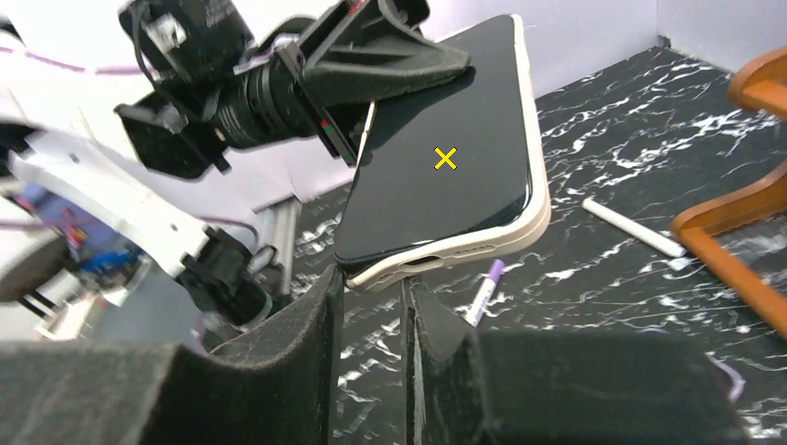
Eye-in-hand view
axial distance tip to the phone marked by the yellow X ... 2.6 cm
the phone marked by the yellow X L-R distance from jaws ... 2.6 cm right
